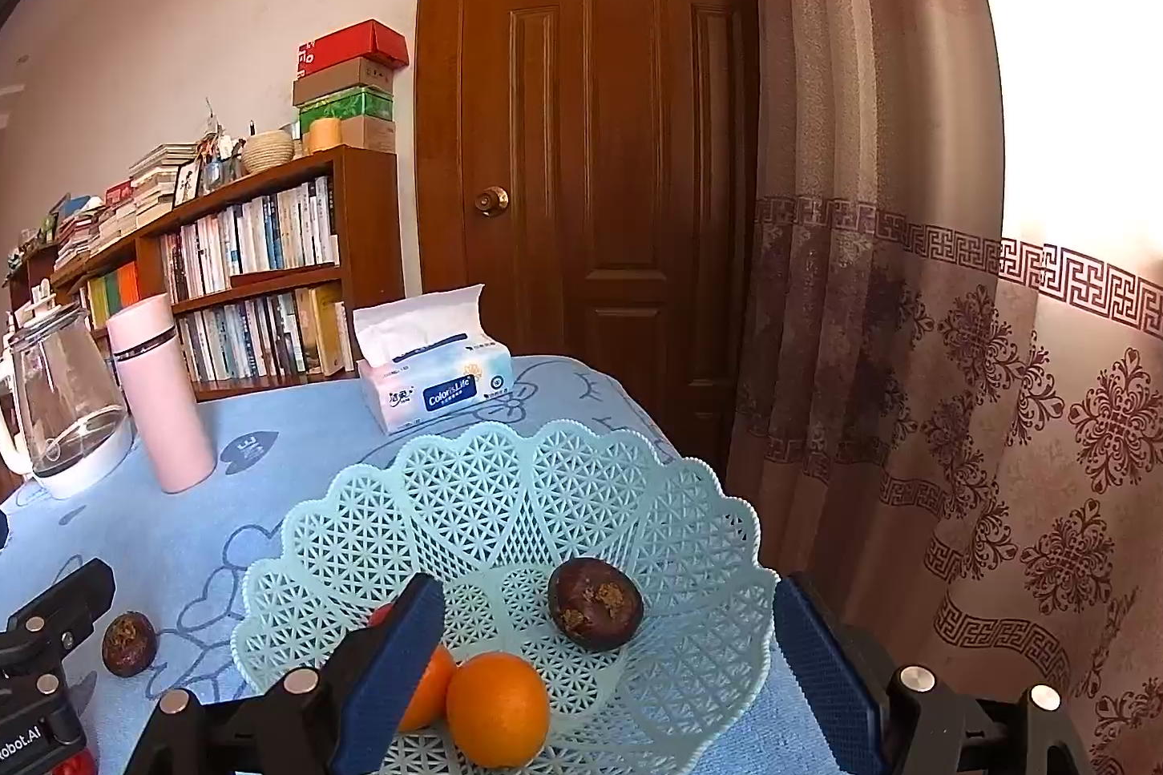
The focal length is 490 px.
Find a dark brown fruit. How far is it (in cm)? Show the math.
Position in the image: (594, 603)
Edges: (551, 576), (635, 631)
Size in pixels = √((635 - 551)² + (631 - 576)²) = 100 px
Actual size ≈ 4.2 cm
Distance = focal length · actual size / size in pixels = 490 · 4.2 / 100 = 20.6 cm
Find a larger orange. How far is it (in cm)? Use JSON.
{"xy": [496, 704], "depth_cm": 14.4}
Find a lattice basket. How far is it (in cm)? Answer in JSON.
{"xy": [487, 508], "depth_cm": 26.6}
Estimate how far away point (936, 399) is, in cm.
62.9
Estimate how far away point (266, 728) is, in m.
0.055
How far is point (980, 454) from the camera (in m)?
0.471
